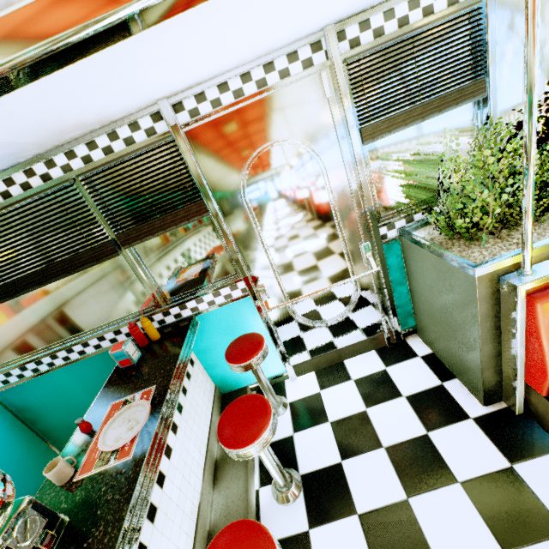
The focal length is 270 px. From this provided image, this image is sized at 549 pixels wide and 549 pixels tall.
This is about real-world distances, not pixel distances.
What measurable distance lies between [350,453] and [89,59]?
2.73 meters

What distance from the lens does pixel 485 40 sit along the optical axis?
1.85m

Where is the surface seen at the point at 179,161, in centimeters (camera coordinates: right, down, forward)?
(-71, -84, 205)

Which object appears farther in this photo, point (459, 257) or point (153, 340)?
point (153, 340)

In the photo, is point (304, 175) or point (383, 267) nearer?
point (304, 175)

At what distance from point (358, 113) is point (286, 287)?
58.6 inches

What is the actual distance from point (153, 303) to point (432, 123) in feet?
9.00

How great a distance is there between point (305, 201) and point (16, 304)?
2.64 meters

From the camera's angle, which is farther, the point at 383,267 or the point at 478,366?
the point at 383,267

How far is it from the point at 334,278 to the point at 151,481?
1920 millimetres

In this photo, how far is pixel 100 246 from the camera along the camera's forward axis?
215 cm

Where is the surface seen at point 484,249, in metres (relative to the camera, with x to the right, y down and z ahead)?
(1.35, -0.16, 1.76)

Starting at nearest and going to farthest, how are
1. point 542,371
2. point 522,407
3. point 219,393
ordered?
point 542,371 → point 522,407 → point 219,393

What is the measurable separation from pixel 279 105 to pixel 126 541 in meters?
2.44

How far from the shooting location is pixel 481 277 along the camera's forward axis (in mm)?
1570

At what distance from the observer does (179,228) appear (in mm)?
2248

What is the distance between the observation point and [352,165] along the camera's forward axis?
212 centimetres

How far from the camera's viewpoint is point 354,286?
2541 mm

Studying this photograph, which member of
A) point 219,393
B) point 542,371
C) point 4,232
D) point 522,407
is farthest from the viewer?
point 219,393

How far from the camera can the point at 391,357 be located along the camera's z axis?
2.72 metres

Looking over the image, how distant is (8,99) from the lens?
1.07 metres

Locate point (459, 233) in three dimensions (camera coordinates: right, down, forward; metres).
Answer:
(1.31, -0.29, 1.94)

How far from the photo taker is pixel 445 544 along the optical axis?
152cm
